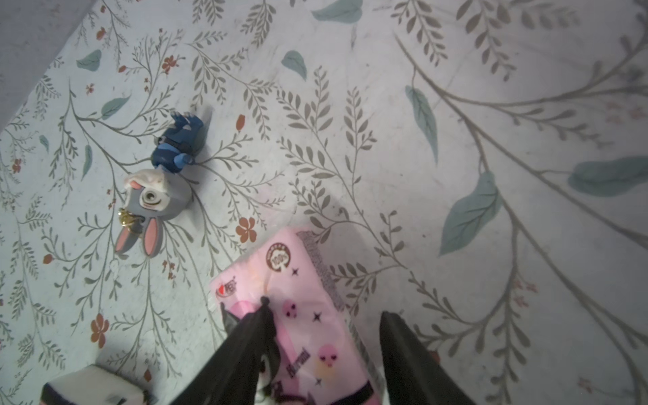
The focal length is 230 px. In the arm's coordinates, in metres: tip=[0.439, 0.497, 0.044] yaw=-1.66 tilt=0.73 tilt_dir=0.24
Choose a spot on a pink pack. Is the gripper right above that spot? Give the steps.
Pink pack: pixel (301, 277)
Going straight down, the gripper lands at: (322, 327)
Error right in the image ~ -0.005 m
Error up in the image ~ 0.020 m
Image right, in the arm's axes = (cos(yaw), sin(yaw)) = (cos(-1.66), sin(-1.66)) = (-0.089, -0.996)
Image up, in the arm's axes = (-sin(yaw), cos(yaw)) = (0.996, -0.089)
Move = error right * image right + error up * image up = -0.005 * (-0.089, -0.996) + 0.020 * (0.996, -0.089) = (0.020, 0.003) m
Goal = tip + move = (0.439, 0.497) + (0.020, 0.003) = (0.459, 0.500) m
Length of the move = sqrt(0.020**2 + 0.003**2) = 0.02022 m
Lined up (within 0.02 m)? 0.02022 >= 0.02, so no
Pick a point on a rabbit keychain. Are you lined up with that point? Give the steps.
Rabbit keychain: pixel (154, 189)
Going straight down, the gripper lands at: (322, 327)
Error right in the image ~ -0.092 m
Error up in the image ~ 0.059 m
Image right, in the arm's axes = (cos(yaw), sin(yaw)) = (cos(-1.66), sin(-1.66)) = (-0.089, -0.996)
Image up, in the arm's axes = (-sin(yaw), cos(yaw)) = (0.996, -0.089)
Move = error right * image right + error up * image up = -0.092 * (-0.089, -0.996) + 0.059 * (0.996, -0.089) = (0.067, 0.086) m
Goal = tip + move = (0.439, 0.497) + (0.067, 0.086) = (0.506, 0.583) m
Length of the move = sqrt(0.067**2 + 0.086**2) = 0.109 m
Lined up (within 0.02 m)? 0.109 >= 0.02, so no
